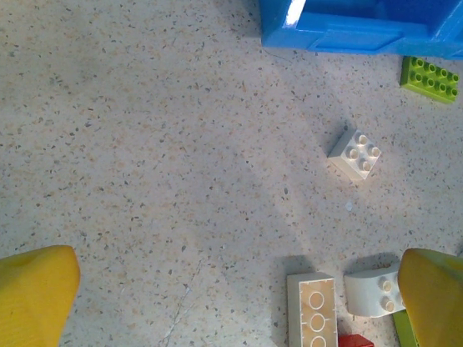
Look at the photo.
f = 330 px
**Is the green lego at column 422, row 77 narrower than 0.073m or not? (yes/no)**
Yes.

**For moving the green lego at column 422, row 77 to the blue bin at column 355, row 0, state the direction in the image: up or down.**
Up.

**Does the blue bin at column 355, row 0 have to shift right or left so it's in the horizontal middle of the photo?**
Left.

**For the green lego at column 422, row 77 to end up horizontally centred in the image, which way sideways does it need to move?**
Left.

